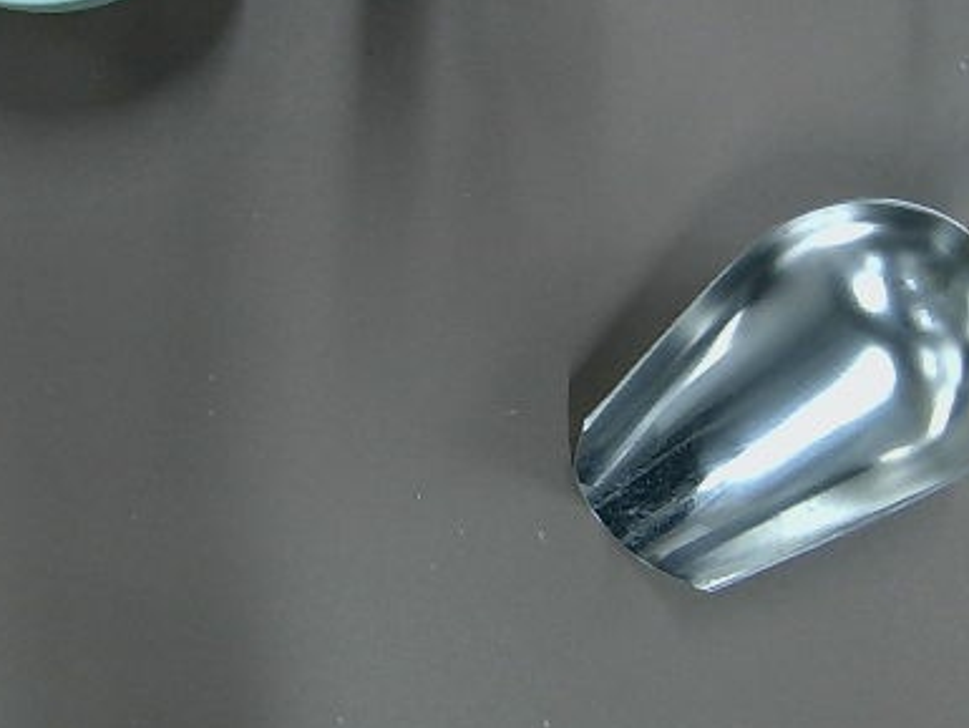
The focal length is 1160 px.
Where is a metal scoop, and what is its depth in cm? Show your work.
Position in the image: (846, 371)
Edges: (816, 212), (943, 485)
Apparent size = sqrt((943 - 816)**2 + (485 - 212)**2) = 301 px
Actual size ~ 9.6 cm
Depth = focal length * actual size / apparent size = 1160 * 9.6 / 301 = 37.0 cm
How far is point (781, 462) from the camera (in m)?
0.38
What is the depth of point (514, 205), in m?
0.41
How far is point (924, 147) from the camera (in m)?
0.41
